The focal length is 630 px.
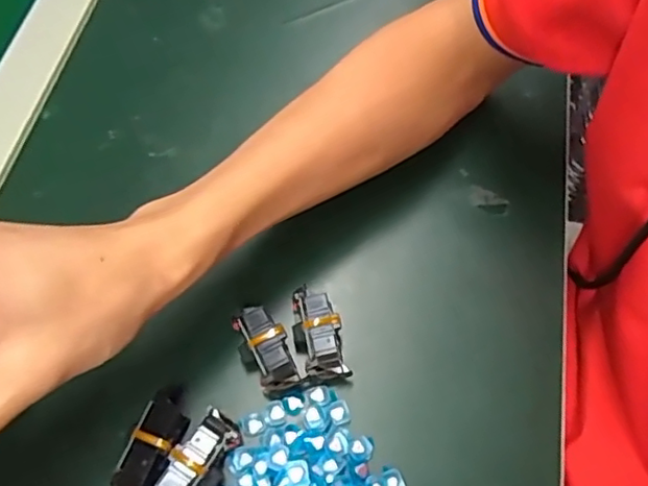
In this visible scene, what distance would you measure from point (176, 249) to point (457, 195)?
19.5cm

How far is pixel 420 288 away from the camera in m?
0.369

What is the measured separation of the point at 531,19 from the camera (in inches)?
12.00

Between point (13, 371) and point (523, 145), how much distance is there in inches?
12.46

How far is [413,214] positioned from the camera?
39.6cm

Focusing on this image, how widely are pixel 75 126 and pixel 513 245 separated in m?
0.289

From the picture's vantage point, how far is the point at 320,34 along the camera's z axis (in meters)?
0.475

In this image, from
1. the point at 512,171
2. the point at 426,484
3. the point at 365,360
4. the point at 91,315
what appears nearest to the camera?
the point at 91,315

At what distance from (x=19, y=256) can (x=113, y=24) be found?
0.917 feet

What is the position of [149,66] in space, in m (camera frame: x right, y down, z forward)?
(-0.121, -0.123, 0.449)

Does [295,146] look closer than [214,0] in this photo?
Yes

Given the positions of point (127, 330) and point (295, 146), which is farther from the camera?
point (295, 146)

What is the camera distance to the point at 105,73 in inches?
17.25

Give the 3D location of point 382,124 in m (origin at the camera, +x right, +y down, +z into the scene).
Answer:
(0.032, -0.064, 0.341)

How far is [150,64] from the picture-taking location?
0.449 metres

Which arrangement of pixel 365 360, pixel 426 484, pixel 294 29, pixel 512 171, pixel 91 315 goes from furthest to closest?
pixel 294 29
pixel 512 171
pixel 365 360
pixel 426 484
pixel 91 315

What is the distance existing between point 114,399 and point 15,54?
0.873ft

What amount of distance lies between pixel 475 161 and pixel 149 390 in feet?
0.784

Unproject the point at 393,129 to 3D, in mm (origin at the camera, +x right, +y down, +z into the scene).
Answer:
(39, -62, 348)

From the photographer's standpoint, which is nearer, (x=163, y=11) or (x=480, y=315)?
(x=480, y=315)

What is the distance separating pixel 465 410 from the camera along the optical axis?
1.077ft

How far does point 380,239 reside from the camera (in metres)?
0.389

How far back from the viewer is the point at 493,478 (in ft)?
1.007
